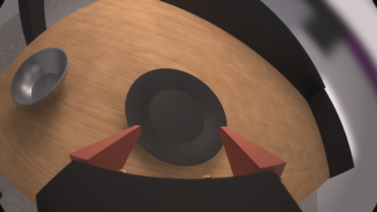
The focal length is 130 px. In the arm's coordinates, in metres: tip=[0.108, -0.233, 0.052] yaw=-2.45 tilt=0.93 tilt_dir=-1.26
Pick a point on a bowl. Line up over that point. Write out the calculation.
Bowl: at (47, 78)
Spot straight below the gripper: (163, 145)
Error right in the image ≈ -0.241 m
Error up in the image ≈ 0.060 m
Image right, in the arm's axes = (cos(yaw), sin(yaw)) = (cos(-2.45), sin(-2.45)) = (-0.770, -0.638)
Image up, in the arm's axes = (-sin(yaw), cos(yaw)) = (0.638, -0.770)
Move = error right × image right + error up × image up = -0.241 × (-0.770, -0.638) + 0.060 × (0.638, -0.770) = (0.224, 0.108) m
Target = tip + move = (0.108, -0.233) + (0.224, 0.108) = (0.332, -0.125) m
Distance to move = √(0.224² + 0.108²) = 0.249 m
Already lined up (within 0.02 m)? 0.249 ≥ 0.02, so no
